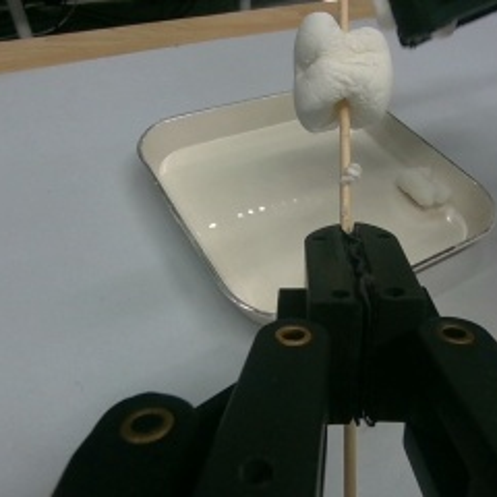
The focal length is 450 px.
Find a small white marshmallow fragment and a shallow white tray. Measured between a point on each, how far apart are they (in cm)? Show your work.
Small white marshmallow fragment: at (427, 191), depth ≈ 25.1 cm
Shallow white tray: at (245, 170), depth ≈ 25.7 cm
Gap across the image ≈ 10.3 cm
Depth gap = 25.7 − 25.1 = 0.6 cm
Straight-line distance = √(gap across the image² + depth gap²) = √(10.3² + 0.6²) = 10.3 cm
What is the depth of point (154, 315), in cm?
18.9
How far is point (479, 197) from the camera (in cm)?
23.9
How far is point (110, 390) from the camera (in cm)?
16.6
